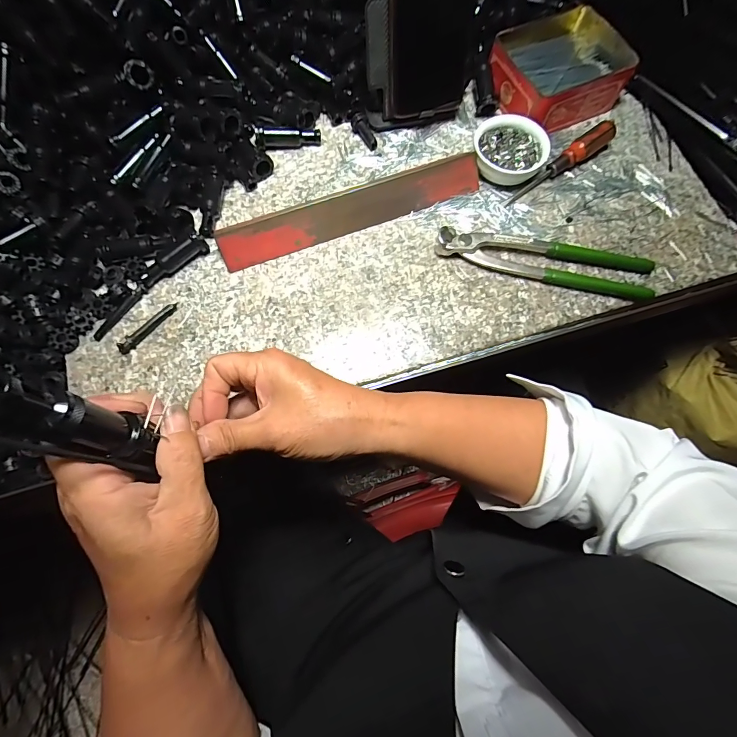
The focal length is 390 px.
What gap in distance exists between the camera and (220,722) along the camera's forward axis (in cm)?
23.6

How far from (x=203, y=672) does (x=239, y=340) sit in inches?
9.22

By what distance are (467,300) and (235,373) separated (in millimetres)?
222

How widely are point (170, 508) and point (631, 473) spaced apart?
0.27 metres

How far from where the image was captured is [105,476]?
0.18m

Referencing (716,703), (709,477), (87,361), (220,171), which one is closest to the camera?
(716,703)

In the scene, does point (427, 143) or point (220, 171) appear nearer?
point (220, 171)

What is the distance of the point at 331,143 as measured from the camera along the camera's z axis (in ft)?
1.38

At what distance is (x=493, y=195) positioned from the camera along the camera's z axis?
1.310ft

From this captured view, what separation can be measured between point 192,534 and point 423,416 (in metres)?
0.14

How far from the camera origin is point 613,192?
404 millimetres

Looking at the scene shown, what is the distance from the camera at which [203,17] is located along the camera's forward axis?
1.271 feet

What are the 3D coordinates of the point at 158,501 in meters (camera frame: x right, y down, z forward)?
(-0.105, 0.066, 0.196)

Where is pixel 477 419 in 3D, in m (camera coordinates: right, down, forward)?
(0.070, 0.033, 0.253)

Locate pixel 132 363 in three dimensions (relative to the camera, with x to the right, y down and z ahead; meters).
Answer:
(-0.204, -0.005, 0.341)

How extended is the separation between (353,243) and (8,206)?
0.30 metres

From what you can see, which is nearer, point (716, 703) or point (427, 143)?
point (716, 703)

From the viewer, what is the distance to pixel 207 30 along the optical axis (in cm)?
38.7

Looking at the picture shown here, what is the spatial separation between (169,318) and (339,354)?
0.16 m

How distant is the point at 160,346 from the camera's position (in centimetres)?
34.5

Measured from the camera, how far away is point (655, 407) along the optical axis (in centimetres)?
62.1

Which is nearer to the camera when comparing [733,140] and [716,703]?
[716,703]

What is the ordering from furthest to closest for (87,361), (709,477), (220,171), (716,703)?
(220,171)
(87,361)
(709,477)
(716,703)
